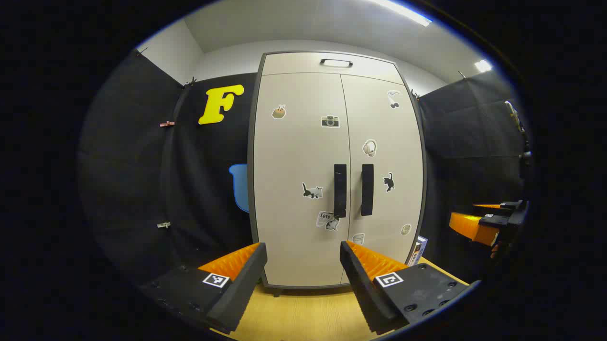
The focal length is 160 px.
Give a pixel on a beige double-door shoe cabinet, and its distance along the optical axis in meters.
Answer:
(303, 156), 0.379 meters

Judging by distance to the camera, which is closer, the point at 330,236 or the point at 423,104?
the point at 330,236

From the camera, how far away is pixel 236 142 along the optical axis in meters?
0.756

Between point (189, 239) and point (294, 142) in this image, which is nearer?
point (294, 142)

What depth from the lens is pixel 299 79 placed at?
0.388m

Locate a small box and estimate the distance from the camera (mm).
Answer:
(417, 250), 412 mm

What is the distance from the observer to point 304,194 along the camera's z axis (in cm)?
37.7

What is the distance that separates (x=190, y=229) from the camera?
0.701 m

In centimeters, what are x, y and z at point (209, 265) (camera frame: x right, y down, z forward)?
(-7.3, 8.3, 7.9)

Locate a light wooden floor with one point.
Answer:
[303,314]

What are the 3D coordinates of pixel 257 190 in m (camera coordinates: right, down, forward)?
(-0.119, 0.058, 0.379)

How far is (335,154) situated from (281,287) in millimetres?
529

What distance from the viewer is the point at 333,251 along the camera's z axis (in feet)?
1.223

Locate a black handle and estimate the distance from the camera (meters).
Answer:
(336, 62), 0.391 meters

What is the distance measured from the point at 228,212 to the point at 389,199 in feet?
2.563

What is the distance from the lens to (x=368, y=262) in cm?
9.4

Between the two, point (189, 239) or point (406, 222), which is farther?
point (189, 239)

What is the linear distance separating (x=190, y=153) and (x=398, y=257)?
113.4 centimetres

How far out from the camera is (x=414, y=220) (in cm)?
36.4

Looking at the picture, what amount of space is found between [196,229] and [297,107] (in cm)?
95.7

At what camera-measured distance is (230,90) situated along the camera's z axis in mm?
759
